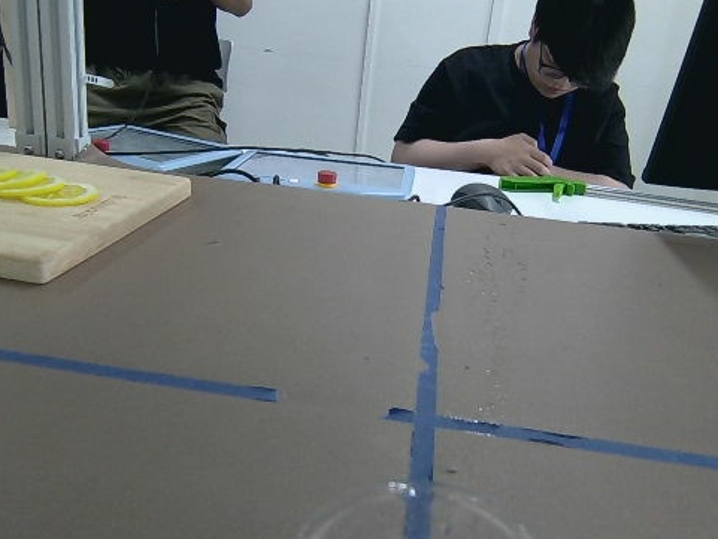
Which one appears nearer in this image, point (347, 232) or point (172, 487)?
point (172, 487)

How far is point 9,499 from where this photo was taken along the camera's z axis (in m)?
0.247

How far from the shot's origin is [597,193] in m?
1.275

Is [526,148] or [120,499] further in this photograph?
[526,148]

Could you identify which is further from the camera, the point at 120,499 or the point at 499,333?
the point at 499,333

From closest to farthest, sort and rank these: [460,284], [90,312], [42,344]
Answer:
[42,344], [90,312], [460,284]

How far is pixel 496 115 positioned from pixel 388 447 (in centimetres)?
135.7

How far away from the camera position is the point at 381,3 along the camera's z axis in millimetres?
2426

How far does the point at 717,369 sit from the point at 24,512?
1.210 feet

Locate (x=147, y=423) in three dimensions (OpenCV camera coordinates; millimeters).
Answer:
(-93, 67, 300)

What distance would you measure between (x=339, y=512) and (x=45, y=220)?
1.111ft

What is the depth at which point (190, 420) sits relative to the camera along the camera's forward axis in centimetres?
30.6

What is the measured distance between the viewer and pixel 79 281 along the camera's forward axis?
17.17 inches

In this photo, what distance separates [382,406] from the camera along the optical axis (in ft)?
1.086

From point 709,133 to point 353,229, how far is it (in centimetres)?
39.4

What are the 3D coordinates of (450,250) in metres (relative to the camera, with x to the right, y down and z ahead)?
(0.075, -0.016, 0.570)

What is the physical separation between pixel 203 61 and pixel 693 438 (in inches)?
64.83

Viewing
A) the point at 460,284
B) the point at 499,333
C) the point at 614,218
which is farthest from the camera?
the point at 614,218

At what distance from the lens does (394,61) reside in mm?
2485

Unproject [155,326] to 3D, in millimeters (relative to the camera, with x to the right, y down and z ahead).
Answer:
(-114, 32, 387)

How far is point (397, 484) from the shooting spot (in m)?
0.275

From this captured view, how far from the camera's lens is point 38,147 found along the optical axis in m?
0.691

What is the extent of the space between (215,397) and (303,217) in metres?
0.309
